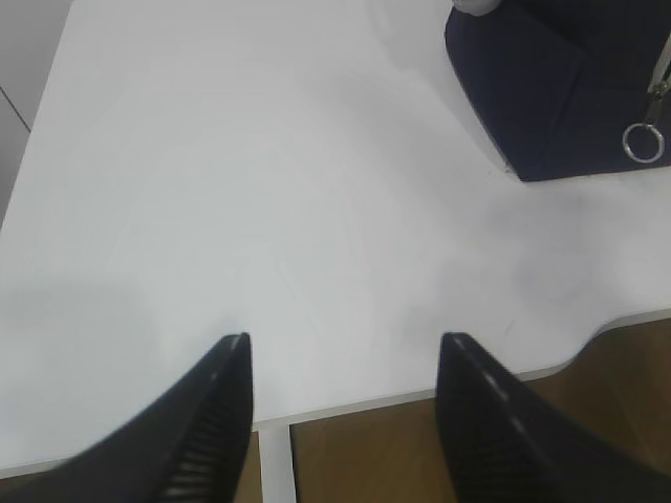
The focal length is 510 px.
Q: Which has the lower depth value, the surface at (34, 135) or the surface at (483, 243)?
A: the surface at (483, 243)
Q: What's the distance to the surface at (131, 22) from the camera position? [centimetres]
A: approx. 63.4 centimetres
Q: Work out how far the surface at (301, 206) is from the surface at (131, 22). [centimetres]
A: approx. 37.5 centimetres
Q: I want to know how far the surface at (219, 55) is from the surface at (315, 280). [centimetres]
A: approx. 32.4 centimetres
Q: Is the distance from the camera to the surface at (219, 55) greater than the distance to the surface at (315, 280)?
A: yes
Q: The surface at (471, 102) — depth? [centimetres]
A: approx. 49.7 centimetres
